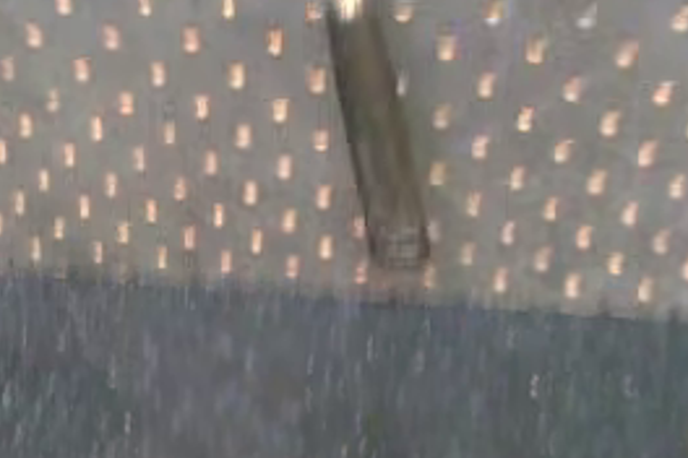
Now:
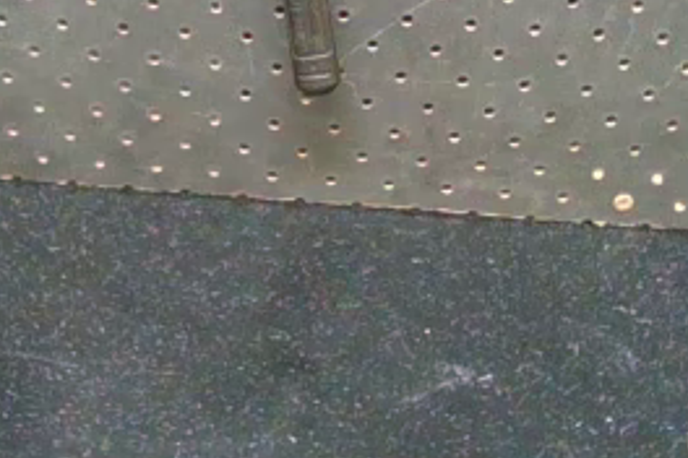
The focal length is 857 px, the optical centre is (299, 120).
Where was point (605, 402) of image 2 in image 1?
out of view
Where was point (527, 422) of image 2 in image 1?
out of view
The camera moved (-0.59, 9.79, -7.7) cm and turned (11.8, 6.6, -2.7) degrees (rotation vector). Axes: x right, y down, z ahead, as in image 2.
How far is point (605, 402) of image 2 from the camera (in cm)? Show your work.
Same point in image 1: out of view, so can't triangulate
Estimated depth ≈ 29.5 cm
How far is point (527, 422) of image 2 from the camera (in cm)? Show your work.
Same point in image 1: out of view, so can't triangulate
Estimated depth ≈ 28.6 cm
